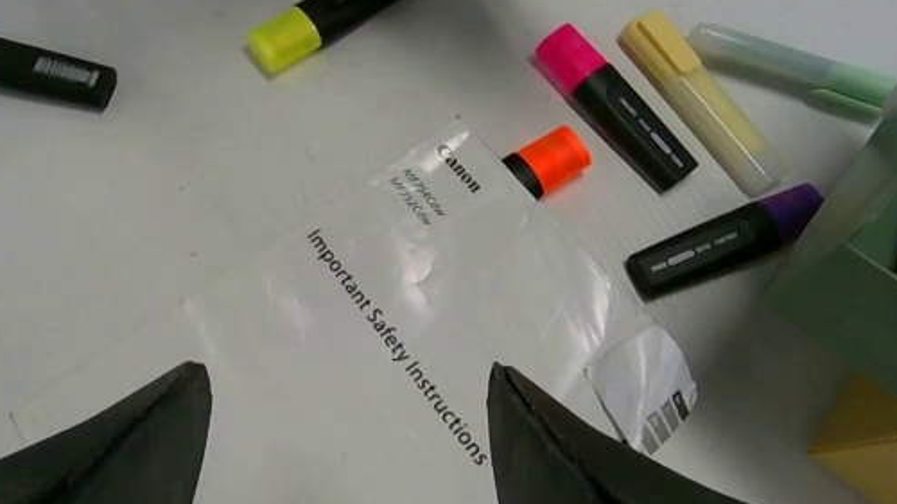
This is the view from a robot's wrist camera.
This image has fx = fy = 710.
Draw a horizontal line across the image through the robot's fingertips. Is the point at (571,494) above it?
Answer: No.
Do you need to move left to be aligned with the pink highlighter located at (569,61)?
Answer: no
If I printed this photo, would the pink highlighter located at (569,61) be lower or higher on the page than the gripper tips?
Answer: The pink highlighter located at (569,61) is higher in the photo.
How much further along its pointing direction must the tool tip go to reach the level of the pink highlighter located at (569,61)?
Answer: About 255 mm along the axis.
